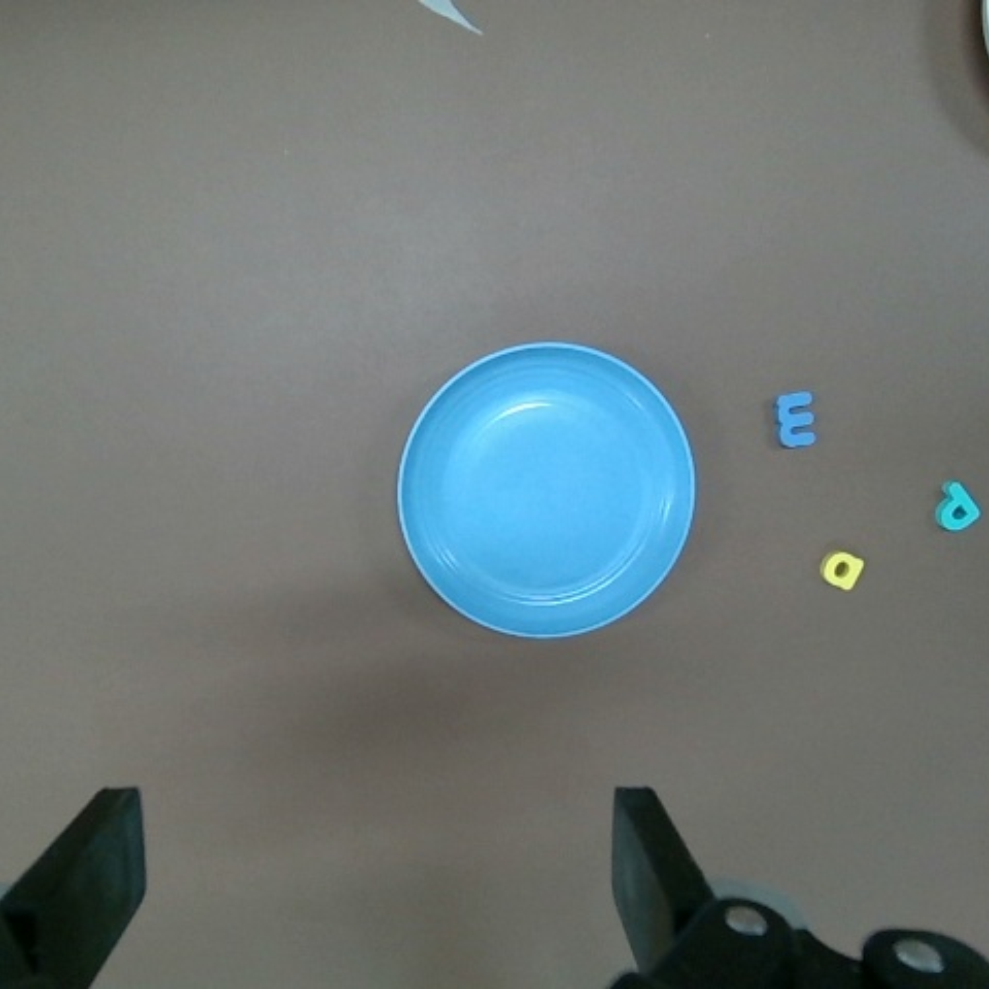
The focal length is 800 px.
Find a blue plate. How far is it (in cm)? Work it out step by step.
Location: (544, 483)
Edge pixels: (398, 489), (693, 489)
Apparent span = 693 − 398 = 295 px
Physical span ≈ 19.6 cm
Distance = focal length × physical span / apparent span = 800 × 19.6 / 295 = 53.2 cm
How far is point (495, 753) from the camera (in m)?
0.578
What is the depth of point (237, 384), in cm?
54.1
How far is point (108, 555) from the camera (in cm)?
55.6
